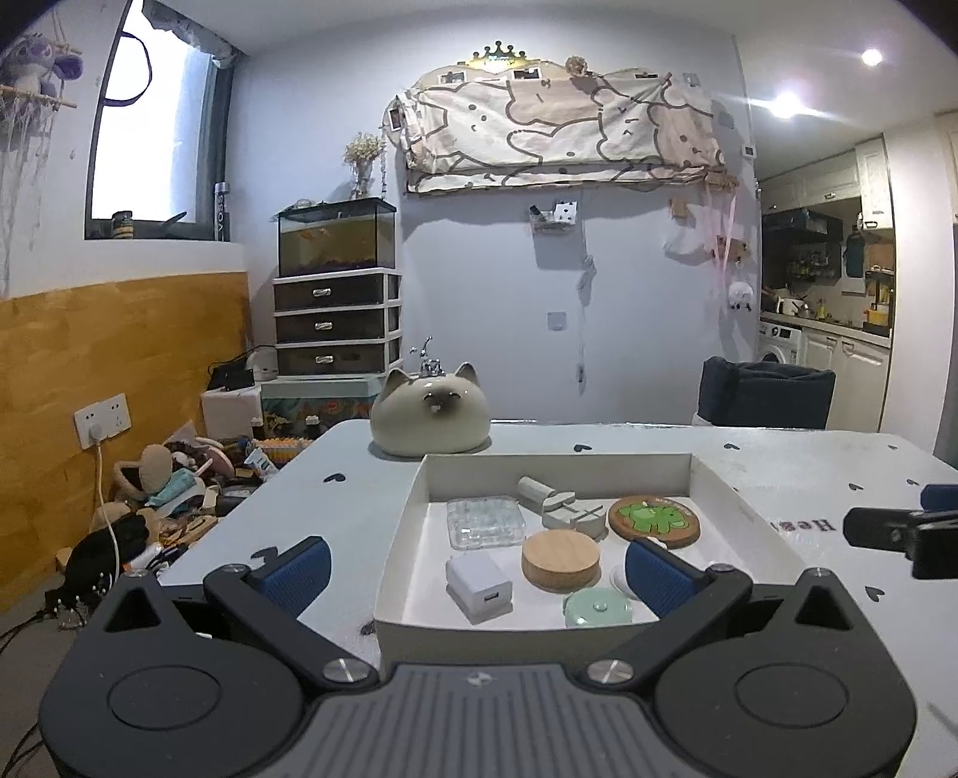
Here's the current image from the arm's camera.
<question>From the camera, how far is the green frog? Give it in cm. Tell me briefly.</question>
<answer>Looks like 42.4 cm.</answer>
<question>Order the pale green disc and the cat-shaped ceramic pot by distance to the camera: which is closest? Tell me briefly.</question>
<answer>the pale green disc</answer>
<question>What gripper opening do I need for the round wooden lid? Give it in cm. Tell me briefly.</question>
<answer>6.6 cm</answer>
<question>Calculate the distance from the dark chair seen at [765, 392] to the pale green disc seen at [597, 608]. Give it in cm. Tell me briefly.</question>
<answer>roughly 80.3 cm</answer>
<question>What's the depth to the white charger cube? Give it in cm. Tell me briefly.</question>
<answer>Roughly 31.6 cm.</answer>
<question>Out of the dark chair and the round wooden lid, which is closer in? Answer in a sentence.</question>
<answer>I'd say the round wooden lid.</answer>
<question>Estimate how far the green frog seen at [654, 521] lies from the white charger cube seen at [478, 587] in the physical scene. Give it in cm. Tell me briefly.</question>
<answer>About 21.1 cm apart.</answer>
<question>how far is it the white shallow tray seen at [557, 465] to the round wooden lid seen at [560, 560]
Give it in cm. Answer in a sentence.</question>
<answer>I get 15.8 cm.</answer>
